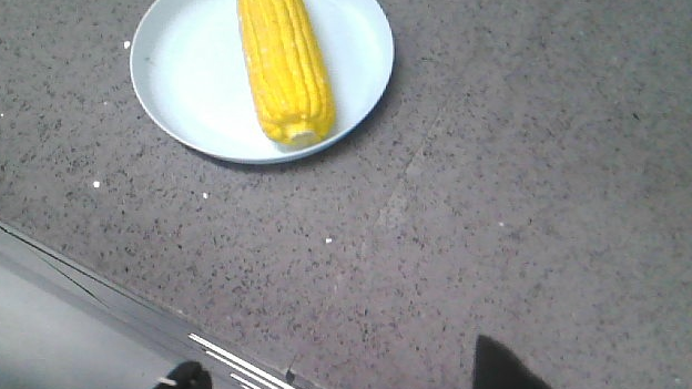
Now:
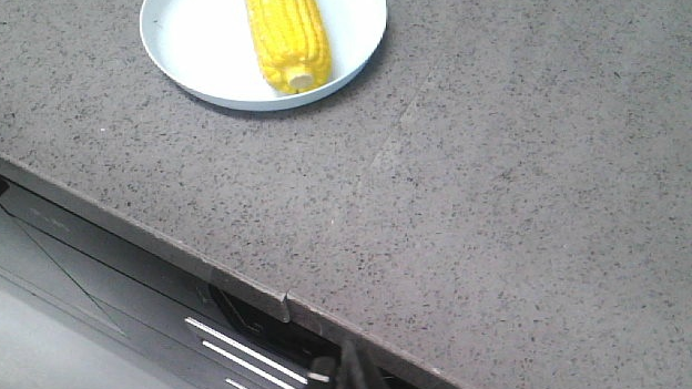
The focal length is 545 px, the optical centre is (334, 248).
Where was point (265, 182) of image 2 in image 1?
[266, 243]
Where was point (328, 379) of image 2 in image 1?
on the gripper
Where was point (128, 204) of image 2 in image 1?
[125, 269]
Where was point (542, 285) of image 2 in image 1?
[550, 359]
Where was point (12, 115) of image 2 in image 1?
[1, 168]
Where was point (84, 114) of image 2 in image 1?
[76, 167]
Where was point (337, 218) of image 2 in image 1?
[341, 284]
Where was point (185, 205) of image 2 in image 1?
[184, 270]
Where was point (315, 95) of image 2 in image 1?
[317, 148]
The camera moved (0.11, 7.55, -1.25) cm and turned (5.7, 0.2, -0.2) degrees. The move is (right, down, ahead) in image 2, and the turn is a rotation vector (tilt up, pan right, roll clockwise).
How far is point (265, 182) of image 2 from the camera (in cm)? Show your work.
In image 1: (266, 243)
Lens distortion: small
Without the rotation = (266, 243) rotated by (-5.7, -0.2, 0.2) degrees = (264, 297)
Parallax in y = 297 − 182 = 115 px
Pixels from centre = 297 − 248 = 49 px
Depth = (focal length × move down − pixels from centre × move ahead) / parallax = (545 × 7.55 − 49 × (-1.25)) / 115 = (4114.75 − (-61.25)) / 115 = 4176 / 115 = 36.3 cm
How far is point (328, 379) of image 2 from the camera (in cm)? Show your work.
In image 1: it moves with the camera, so can't triangulate
Estimated depth ≈ 10.0 cm
